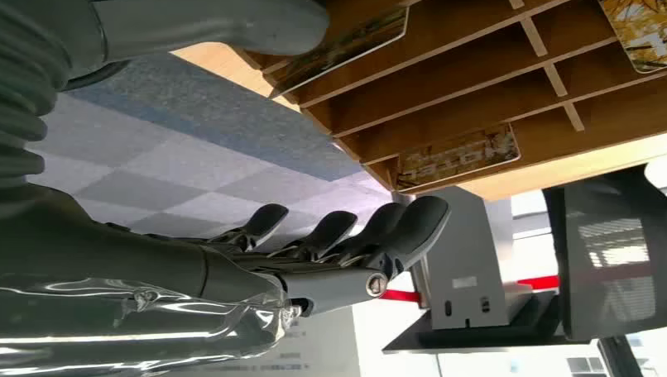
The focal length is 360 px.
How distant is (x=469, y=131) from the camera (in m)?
0.209

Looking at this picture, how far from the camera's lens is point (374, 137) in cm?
22.7

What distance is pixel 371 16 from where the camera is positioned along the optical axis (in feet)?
0.530

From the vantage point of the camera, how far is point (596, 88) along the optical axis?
0.193 m

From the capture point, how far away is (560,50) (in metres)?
0.179

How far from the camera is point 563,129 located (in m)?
0.224

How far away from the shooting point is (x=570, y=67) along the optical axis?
0.669ft

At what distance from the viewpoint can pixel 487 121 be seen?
0.679 feet

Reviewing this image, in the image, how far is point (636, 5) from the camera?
174mm
